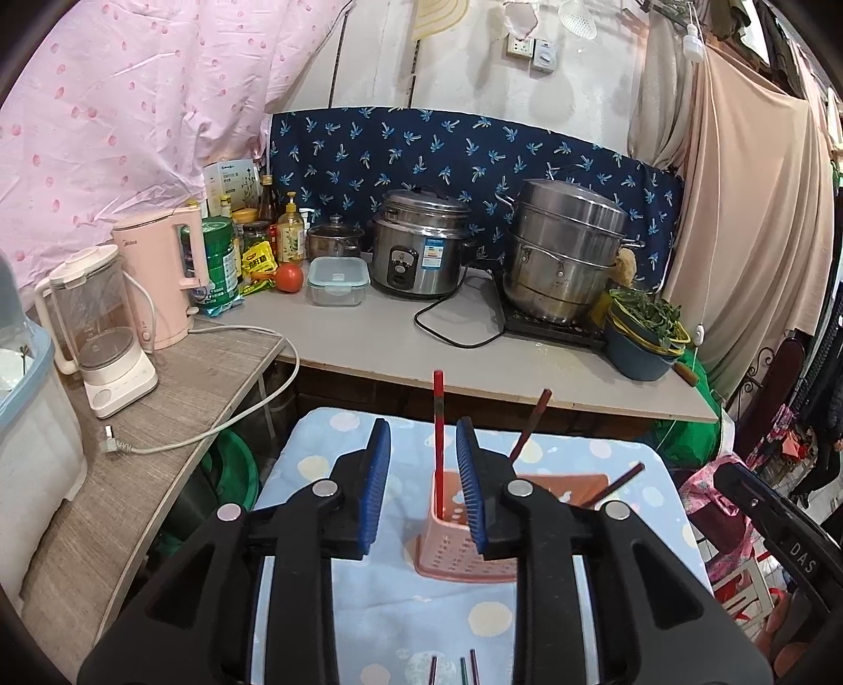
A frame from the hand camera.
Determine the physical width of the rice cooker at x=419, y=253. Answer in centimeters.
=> roughly 23.0 centimeters
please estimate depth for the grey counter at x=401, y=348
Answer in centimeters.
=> roughly 64.4 centimeters
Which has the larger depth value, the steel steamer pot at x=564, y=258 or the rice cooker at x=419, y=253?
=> the rice cooker
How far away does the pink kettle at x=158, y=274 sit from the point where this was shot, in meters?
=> roughly 0.419 meters
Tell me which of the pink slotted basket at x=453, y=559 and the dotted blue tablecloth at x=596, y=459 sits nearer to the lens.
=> the pink slotted basket
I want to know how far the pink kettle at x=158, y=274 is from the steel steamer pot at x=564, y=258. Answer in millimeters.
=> roughly 802 millimeters
